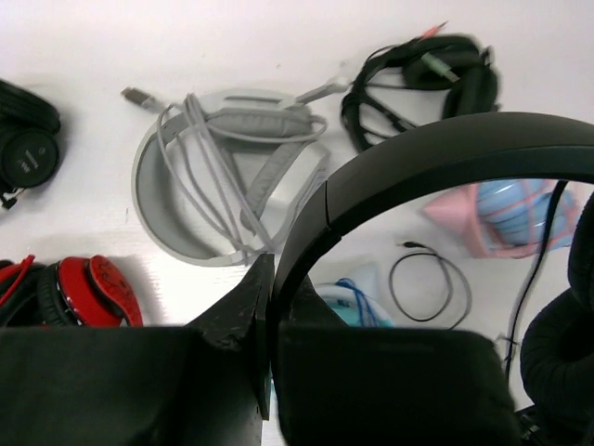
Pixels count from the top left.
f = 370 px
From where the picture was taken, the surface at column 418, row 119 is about 0.458 metres away.
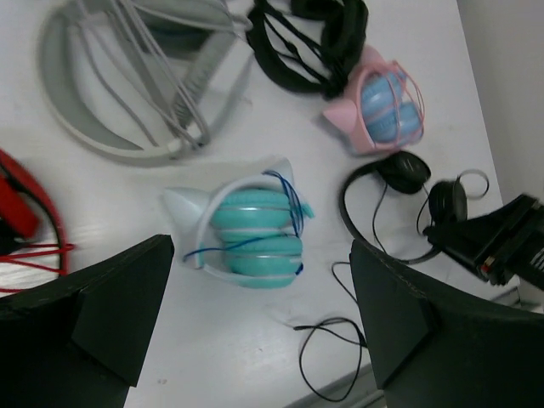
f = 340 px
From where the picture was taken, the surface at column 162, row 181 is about 0.367 metres away.
